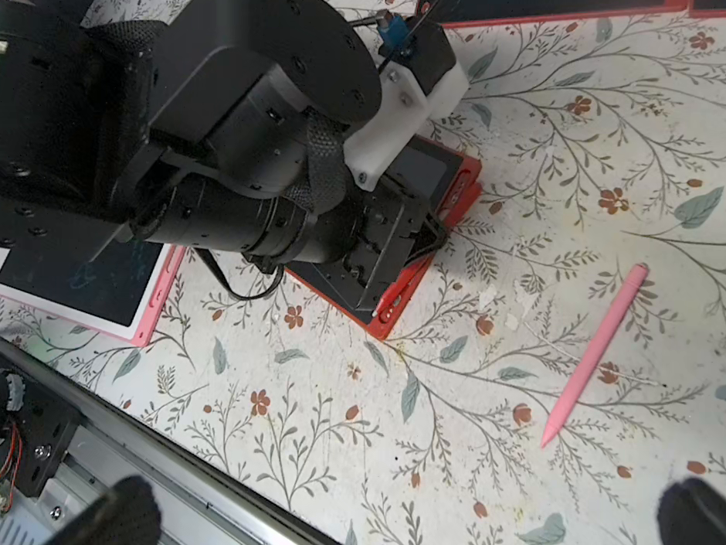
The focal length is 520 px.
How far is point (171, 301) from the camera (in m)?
0.463
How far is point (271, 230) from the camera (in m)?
0.241
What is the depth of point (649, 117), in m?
0.356
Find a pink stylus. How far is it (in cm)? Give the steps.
Pixel: (593, 353)
Opposite edges: (542, 446), (643, 264)
Span in pixels = √((643 − 542)² + (446 − 264)²) = 208 px
Real span ≈ 12.0 cm
Depth = focal length × real span ÷ span in pixels = 520 × 12.0 ÷ 208 = 30.0 cm
